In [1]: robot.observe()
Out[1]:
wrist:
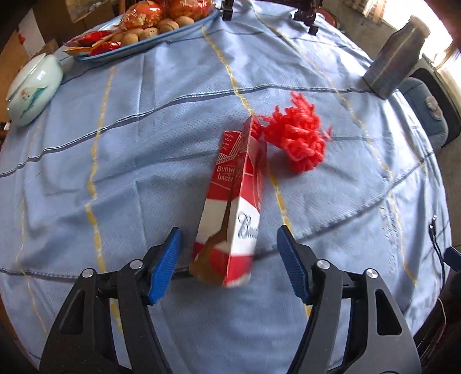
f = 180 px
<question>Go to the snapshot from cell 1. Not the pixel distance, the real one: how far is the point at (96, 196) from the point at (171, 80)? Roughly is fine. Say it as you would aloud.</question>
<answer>Six inches</answer>
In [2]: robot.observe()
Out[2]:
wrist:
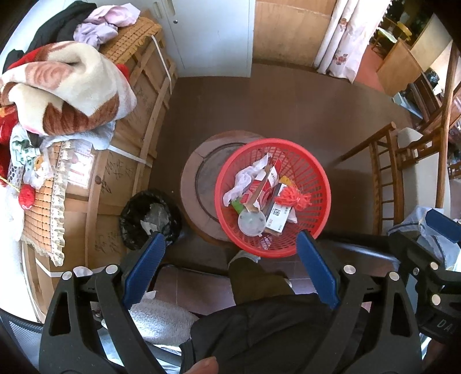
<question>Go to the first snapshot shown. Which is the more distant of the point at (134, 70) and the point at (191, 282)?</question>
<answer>The point at (134, 70)</answer>
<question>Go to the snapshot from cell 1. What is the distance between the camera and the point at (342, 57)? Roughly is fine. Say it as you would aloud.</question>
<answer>Ten inches</answer>
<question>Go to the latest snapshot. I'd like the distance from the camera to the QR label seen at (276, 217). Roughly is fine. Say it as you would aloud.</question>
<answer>Fourteen inches</answer>
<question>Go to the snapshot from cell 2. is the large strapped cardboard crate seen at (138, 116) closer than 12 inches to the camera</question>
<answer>No</answer>
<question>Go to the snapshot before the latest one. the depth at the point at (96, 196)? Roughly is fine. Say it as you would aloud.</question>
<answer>Five inches</answer>
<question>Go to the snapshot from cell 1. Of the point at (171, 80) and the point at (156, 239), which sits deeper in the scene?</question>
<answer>The point at (171, 80)</answer>
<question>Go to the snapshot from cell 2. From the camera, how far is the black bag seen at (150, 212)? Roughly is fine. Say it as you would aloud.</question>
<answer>Thirty inches</answer>
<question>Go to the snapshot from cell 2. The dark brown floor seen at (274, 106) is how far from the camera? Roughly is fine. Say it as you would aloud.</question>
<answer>Thirty-nine inches</answer>
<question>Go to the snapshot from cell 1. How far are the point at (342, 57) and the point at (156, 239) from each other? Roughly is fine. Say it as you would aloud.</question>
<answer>Eighteen inches</answer>
